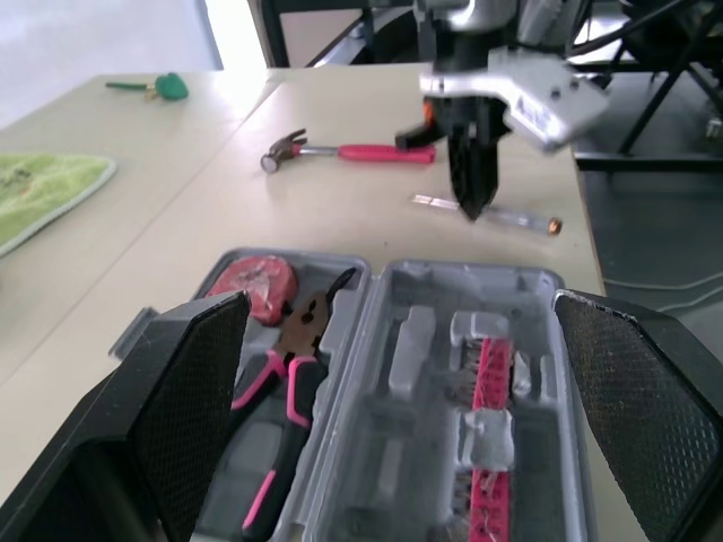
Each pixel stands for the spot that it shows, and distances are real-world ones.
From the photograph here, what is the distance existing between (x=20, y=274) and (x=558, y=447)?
441 millimetres

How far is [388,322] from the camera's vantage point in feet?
0.941

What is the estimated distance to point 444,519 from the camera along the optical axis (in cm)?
20.3

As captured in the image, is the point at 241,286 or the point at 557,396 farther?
the point at 241,286

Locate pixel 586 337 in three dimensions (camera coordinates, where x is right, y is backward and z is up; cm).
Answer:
(4.5, -9.0, -1.5)

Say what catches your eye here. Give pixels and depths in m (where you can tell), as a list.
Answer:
- red tape measure (257, 280): 0.318 m
- hammer (346, 151): 0.469 m
- pliers (287, 350): 0.276 m
- clear screwdriver (503, 215)
- table (339, 215): 0.401 m

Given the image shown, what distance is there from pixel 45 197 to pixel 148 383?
1.684 feet

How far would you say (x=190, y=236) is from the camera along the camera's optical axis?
40.6 centimetres

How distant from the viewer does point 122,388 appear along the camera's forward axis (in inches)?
2.41

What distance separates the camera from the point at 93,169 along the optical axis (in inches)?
19.90

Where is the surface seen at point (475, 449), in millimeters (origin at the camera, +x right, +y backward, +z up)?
(55, -217, -91)

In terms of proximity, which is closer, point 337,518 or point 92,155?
point 337,518

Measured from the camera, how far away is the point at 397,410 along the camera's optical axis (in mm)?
245

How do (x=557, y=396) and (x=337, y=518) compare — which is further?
(x=557, y=396)

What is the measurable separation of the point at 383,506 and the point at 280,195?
305 millimetres

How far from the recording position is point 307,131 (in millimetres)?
538

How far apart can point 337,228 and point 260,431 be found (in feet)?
0.626

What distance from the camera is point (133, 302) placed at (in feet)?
1.142
